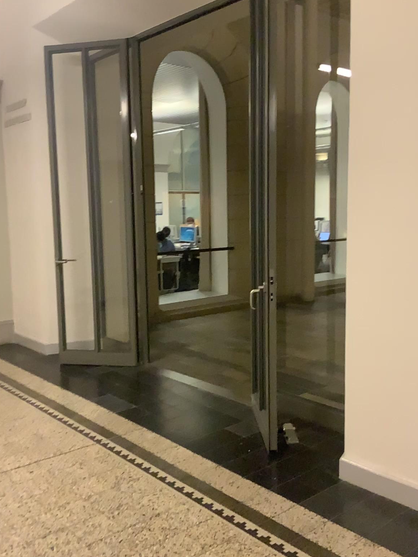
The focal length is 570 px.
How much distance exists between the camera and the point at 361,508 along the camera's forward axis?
2905 millimetres

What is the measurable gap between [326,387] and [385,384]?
1.39 metres

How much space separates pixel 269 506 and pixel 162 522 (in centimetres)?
56

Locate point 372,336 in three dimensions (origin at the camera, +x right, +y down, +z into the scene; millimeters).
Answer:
(874, 309, 3086)

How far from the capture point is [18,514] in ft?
9.51

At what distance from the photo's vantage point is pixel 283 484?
317 cm

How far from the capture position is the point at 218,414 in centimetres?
424

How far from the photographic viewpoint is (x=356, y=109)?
9.93 feet

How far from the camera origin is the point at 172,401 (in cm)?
456

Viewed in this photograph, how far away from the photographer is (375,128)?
2.94 meters

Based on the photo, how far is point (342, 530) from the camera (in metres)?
2.72

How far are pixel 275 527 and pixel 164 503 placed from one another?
0.59 metres

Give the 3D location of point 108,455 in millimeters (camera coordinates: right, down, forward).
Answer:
(-631, 1102, 3590)

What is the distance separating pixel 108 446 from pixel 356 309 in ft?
5.94

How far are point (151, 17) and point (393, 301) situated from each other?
3.25 m

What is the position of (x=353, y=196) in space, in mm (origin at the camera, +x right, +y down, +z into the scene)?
(776, -443, 3090)

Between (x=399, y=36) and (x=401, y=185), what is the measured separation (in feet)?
2.35

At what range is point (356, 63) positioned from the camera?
9.90 ft
